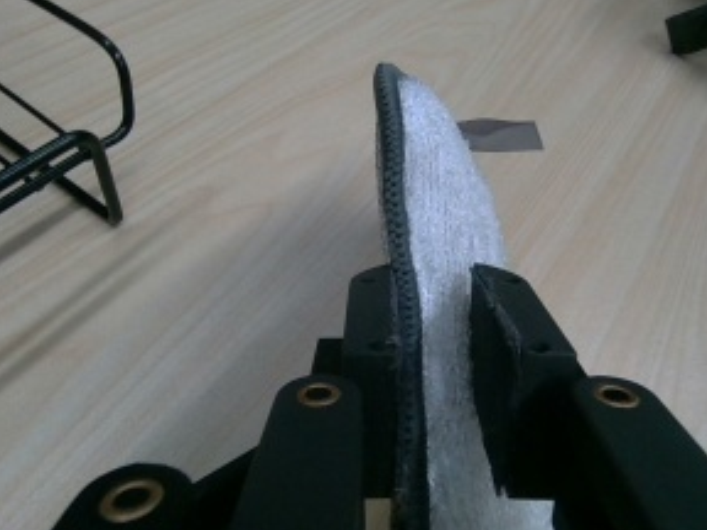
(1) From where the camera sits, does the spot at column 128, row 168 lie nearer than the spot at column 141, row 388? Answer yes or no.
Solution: no
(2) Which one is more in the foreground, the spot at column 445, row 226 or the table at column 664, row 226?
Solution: the spot at column 445, row 226
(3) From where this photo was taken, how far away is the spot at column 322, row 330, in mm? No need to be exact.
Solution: 179 mm
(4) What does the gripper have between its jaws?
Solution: A light grey fabric item with dark edging
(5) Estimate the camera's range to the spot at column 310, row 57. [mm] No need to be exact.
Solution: 256 mm
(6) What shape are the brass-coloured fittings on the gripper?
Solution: Round, like rings
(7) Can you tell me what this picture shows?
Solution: A black robot gripper holds a fuzzy, light grey piece of fabric with a dark stitched edge above a pale wood-grain surface, with part of a black wire frame at the left.
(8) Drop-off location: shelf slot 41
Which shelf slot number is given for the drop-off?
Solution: The drop-off is shelf slot 41.
